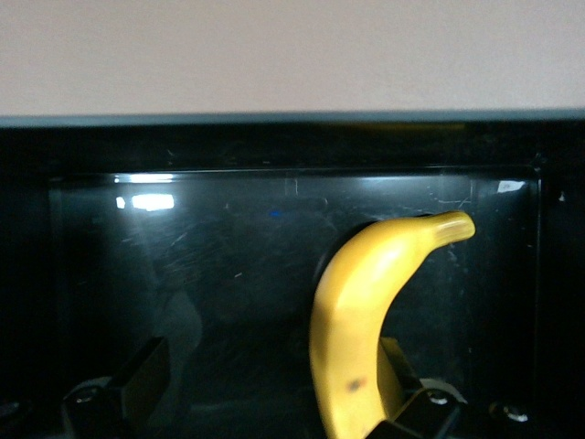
the depth at the spot at x=360, y=213?
Answer:
about 216 millimetres
Which is the more faraway one, the spot at x=122, y=136 or the spot at x=233, y=187?
Answer:
the spot at x=233, y=187
What's the depth to the spot at x=491, y=232?
Answer:
about 218 millimetres
Of the spot at x=59, y=43 and the spot at x=183, y=158, which sits deeper in the scene?
Answer:
the spot at x=59, y=43
Camera-to-spot at x=291, y=420 range?
Answer:
about 224 millimetres
Any idea how far the spot at x=122, y=136 is from the spot at x=233, y=187?
Answer:
about 88 millimetres
